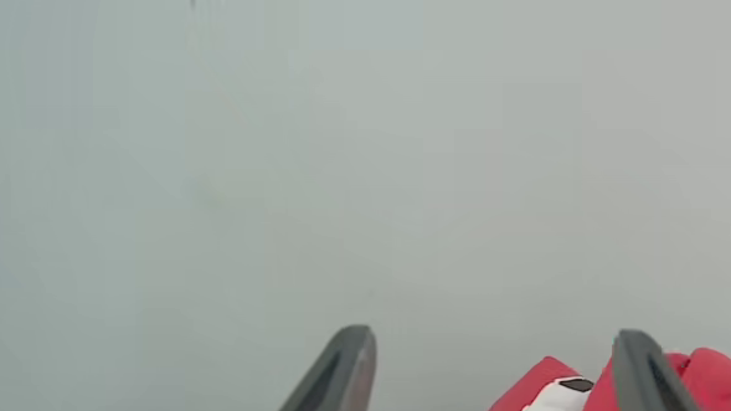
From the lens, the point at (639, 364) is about 90 mm away.
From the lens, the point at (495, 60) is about 565 mm away.
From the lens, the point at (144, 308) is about 584 mm away.
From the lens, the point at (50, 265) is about 564 mm away.
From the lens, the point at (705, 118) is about 602 mm away.
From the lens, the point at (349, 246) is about 593 mm away.
